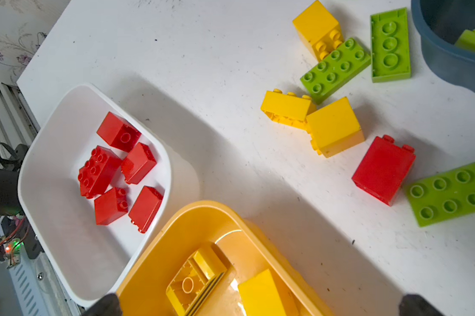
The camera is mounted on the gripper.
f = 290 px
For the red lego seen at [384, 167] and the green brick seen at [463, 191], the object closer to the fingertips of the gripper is the red lego.
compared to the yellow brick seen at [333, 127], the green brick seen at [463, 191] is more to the right in this shot.
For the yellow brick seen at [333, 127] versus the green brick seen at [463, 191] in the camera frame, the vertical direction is up.
